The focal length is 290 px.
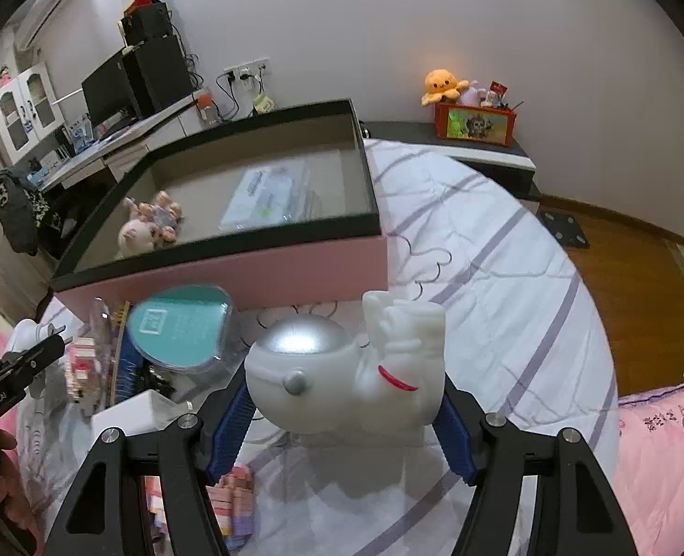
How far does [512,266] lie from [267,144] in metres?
0.290

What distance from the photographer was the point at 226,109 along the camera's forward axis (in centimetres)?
120.8

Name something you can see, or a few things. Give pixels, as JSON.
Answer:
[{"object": "teal-lidded clear case", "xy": [180, 329]}]

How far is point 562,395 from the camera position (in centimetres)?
10.9

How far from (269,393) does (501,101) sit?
1374mm

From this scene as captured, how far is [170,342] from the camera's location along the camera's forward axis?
0.425 ft

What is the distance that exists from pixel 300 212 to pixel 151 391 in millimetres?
139

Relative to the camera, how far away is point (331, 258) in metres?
0.145

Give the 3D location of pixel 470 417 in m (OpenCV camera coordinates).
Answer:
(0.039, 0.041, 0.073)

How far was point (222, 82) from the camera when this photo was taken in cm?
109.6

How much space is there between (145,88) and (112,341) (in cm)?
131.3

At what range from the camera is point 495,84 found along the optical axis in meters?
0.913

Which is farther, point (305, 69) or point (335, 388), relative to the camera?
point (305, 69)

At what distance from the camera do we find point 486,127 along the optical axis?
92.2 centimetres

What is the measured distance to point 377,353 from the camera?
8.7 centimetres

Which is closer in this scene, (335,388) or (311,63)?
(335,388)

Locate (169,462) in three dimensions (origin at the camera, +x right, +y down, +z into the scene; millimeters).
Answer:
(-44, 46, 51)

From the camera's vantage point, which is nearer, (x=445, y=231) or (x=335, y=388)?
(x=335, y=388)
